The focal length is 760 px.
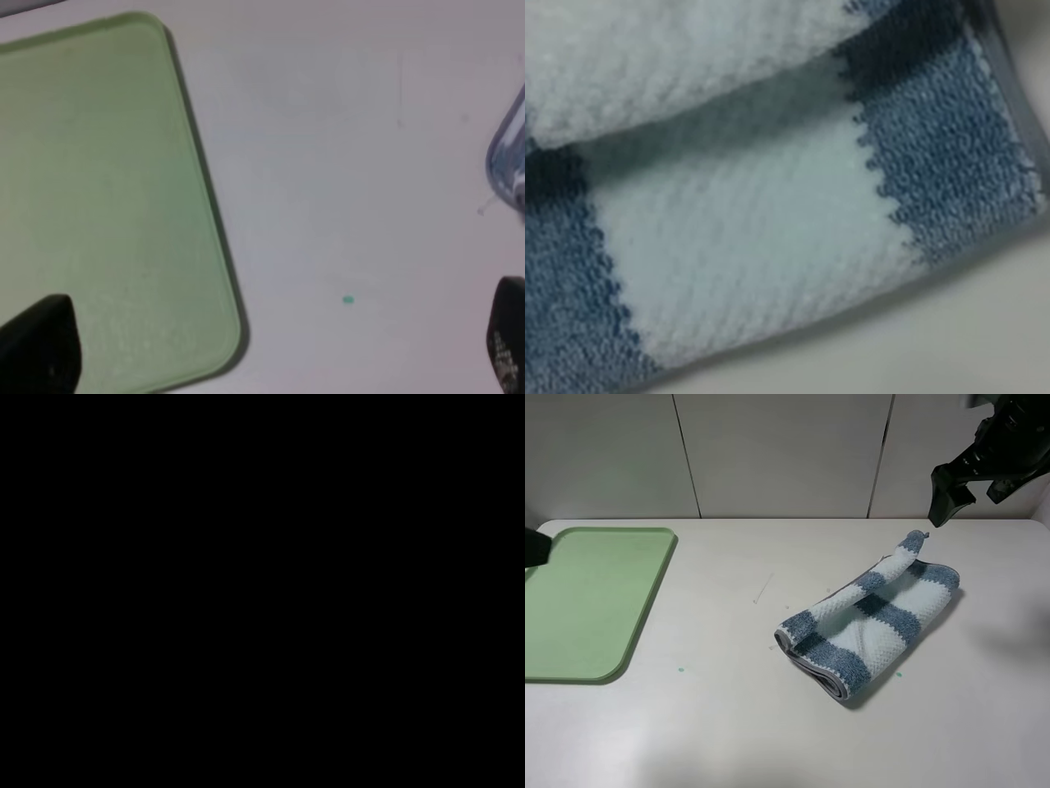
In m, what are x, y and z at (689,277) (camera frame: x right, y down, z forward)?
(-0.034, 0.028, 0.267)

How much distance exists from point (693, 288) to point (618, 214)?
0.036m

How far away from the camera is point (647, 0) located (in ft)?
0.744

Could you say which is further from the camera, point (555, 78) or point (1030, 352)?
point (1030, 352)

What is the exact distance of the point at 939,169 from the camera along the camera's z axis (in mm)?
264

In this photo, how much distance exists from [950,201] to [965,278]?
0.175ft

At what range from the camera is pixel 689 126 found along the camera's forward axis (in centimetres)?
26.6

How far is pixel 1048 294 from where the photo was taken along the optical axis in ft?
1.016

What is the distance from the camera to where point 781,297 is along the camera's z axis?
270mm

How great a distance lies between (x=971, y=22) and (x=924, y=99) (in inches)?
1.32

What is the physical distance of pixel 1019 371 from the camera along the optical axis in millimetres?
314

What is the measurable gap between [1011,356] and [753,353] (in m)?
0.105

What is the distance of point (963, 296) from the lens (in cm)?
30.8

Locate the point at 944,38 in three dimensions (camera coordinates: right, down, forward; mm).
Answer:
(56, -56, 270)

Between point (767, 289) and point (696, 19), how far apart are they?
0.098 meters

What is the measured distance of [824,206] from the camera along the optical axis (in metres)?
0.269

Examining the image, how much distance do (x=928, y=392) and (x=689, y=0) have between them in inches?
7.24

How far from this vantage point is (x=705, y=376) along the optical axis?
1.002 ft

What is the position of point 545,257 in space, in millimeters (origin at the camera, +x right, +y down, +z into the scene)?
(-84, 21, 268)

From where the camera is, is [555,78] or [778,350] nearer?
[555,78]
